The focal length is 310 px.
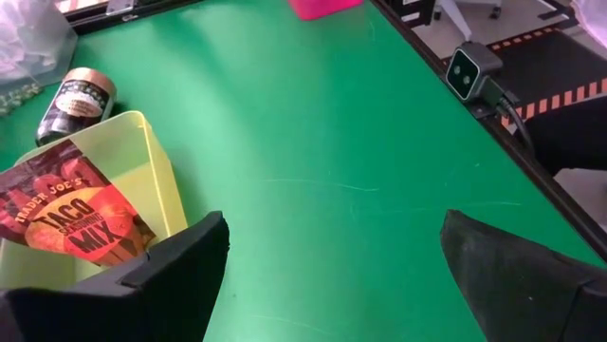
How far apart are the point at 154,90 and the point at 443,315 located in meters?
0.451

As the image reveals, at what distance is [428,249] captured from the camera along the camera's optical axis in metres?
0.262

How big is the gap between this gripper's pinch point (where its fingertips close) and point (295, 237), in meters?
0.181

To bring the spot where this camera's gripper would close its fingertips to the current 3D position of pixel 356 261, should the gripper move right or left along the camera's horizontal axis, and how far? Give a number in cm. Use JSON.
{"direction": "right", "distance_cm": 3.3}

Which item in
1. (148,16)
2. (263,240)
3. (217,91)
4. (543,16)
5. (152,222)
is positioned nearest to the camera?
(263,240)

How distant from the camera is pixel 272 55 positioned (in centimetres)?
45.4

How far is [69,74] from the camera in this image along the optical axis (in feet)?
1.279

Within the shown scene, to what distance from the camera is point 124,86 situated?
1.509 feet

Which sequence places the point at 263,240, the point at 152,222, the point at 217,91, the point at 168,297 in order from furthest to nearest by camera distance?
the point at 217,91, the point at 152,222, the point at 263,240, the point at 168,297

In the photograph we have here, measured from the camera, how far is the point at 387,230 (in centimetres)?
27.6

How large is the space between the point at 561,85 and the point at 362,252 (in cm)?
196.5

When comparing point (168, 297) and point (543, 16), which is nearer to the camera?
point (168, 297)

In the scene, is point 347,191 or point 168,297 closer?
point 168,297

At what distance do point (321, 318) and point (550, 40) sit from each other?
7.797 feet

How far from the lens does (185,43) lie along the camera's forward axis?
509mm

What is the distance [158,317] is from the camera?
63 millimetres

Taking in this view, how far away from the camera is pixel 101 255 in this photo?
26.3 centimetres

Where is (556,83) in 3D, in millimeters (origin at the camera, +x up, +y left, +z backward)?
(492, -1353, -1645)

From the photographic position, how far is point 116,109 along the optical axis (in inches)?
16.94

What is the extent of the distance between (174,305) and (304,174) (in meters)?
0.258

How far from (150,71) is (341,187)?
367 mm

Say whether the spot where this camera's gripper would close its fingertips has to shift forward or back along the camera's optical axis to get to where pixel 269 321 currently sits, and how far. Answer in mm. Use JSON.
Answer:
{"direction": "forward", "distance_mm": 136}

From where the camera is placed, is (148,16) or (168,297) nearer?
(168,297)

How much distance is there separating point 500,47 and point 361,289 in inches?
85.16

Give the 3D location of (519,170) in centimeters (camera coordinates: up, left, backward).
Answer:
(0.3, -20.5, -29.3)

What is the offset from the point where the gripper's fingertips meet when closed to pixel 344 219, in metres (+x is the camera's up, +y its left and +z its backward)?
(-0.024, -0.026, -0.179)

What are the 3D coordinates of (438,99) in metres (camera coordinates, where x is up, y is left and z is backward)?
(0.088, -0.156, -0.360)
